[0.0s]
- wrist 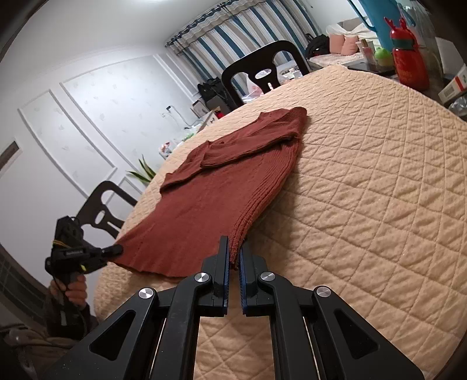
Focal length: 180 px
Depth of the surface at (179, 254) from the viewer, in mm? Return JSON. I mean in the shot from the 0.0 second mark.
{"estimate_mm": 235}
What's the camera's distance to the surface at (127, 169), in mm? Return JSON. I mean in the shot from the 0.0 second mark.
{"estimate_mm": 1652}
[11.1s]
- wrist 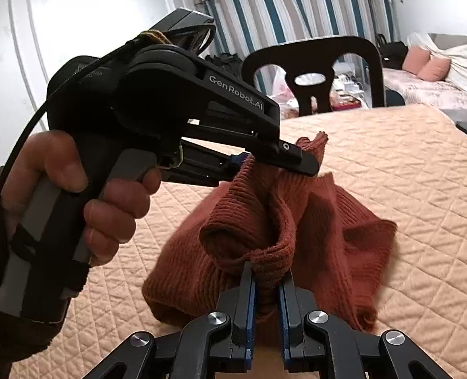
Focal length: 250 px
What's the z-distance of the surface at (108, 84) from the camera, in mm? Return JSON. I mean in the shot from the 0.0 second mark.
{"estimate_mm": 1583}
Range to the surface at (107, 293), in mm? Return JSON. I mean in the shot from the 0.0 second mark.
{"estimate_mm": 305}
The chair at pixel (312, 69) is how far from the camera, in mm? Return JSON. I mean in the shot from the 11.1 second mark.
{"estimate_mm": 593}
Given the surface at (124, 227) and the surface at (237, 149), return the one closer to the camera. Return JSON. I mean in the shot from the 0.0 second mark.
{"estimate": "surface at (237, 149)"}
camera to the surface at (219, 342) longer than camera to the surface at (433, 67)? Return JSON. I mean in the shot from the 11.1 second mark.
{"estimate": false}
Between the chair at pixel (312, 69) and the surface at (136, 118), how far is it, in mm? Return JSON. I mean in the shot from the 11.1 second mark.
{"estimate_mm": 626}
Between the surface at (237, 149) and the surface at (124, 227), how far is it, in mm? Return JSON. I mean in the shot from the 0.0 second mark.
{"estimate_mm": 458}
